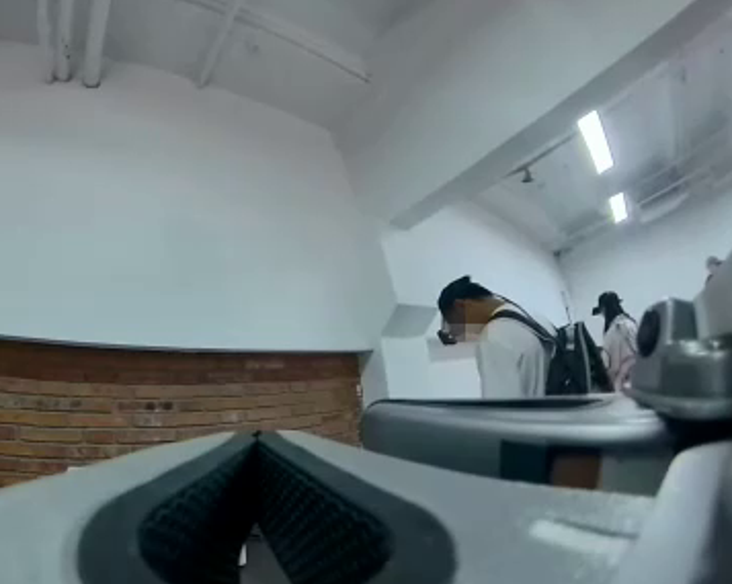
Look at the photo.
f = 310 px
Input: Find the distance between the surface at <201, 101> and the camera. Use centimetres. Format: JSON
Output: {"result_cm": 149.1}
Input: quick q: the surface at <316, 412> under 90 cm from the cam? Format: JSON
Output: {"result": false}
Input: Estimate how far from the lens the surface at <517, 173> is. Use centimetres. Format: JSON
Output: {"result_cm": 322.8}
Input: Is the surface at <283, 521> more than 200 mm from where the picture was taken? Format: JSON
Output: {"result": false}
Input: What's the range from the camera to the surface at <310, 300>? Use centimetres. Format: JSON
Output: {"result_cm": 156.5}
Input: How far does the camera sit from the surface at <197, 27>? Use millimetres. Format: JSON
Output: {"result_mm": 1238}
